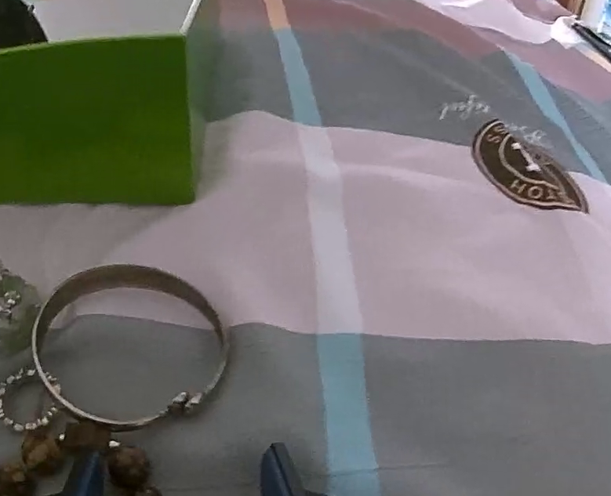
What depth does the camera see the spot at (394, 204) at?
That's 0.214 meters.
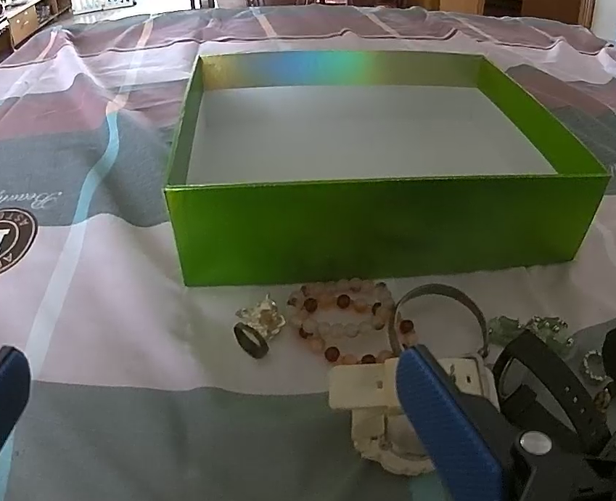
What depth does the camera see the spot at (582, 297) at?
That's 0.265 meters.
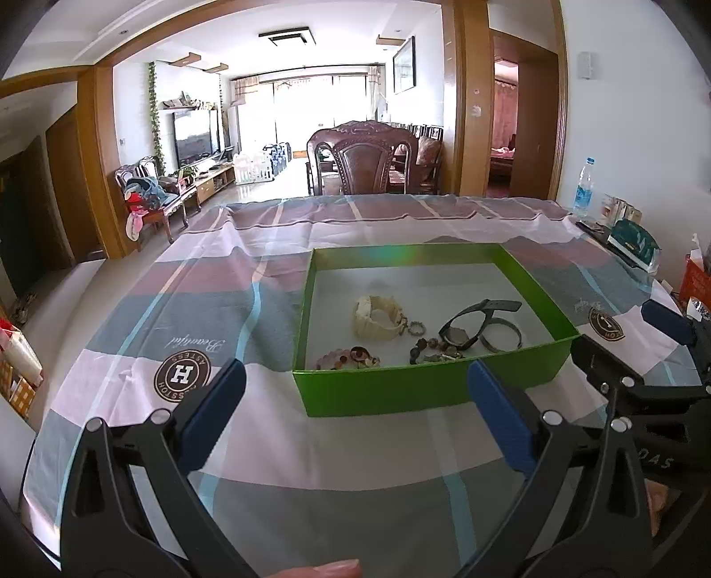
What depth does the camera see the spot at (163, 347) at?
That's 0.299 meters.
